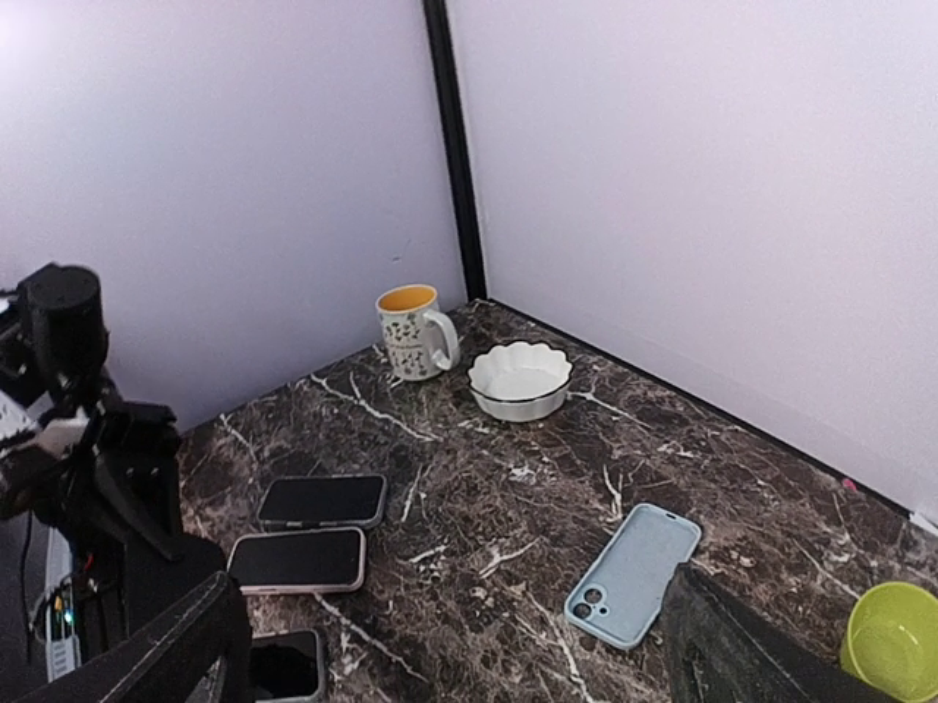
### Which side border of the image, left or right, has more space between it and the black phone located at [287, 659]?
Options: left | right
right

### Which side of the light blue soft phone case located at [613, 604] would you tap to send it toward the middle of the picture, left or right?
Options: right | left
right

